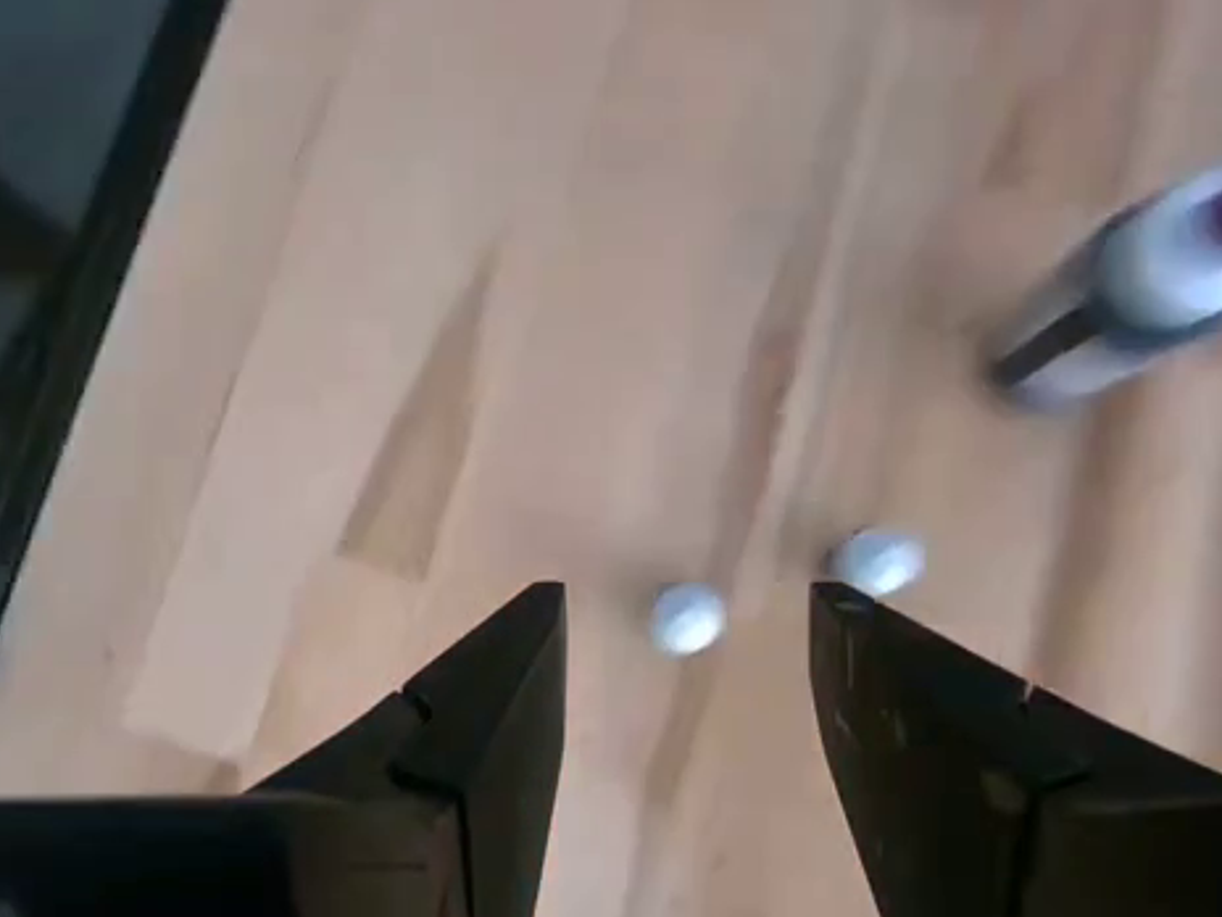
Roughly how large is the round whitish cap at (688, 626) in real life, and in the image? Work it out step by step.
Physical size ~ 1.9 cm
Edge pixels: (688, 583), (688, 654)
Apparent size = 654 - 583 = 71 px
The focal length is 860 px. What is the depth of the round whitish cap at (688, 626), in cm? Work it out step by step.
Distance = focal length * physical size / apparent size = 860 * 1.9 / 71 = 23.0 cm
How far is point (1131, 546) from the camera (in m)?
0.255
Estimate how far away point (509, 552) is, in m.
0.267
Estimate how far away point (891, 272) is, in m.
0.271
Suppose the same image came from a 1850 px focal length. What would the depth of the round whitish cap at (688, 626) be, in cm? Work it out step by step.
Distance = focal length * physical size / apparent size = 1850 * 1.9 / 71 = 49.5 cm
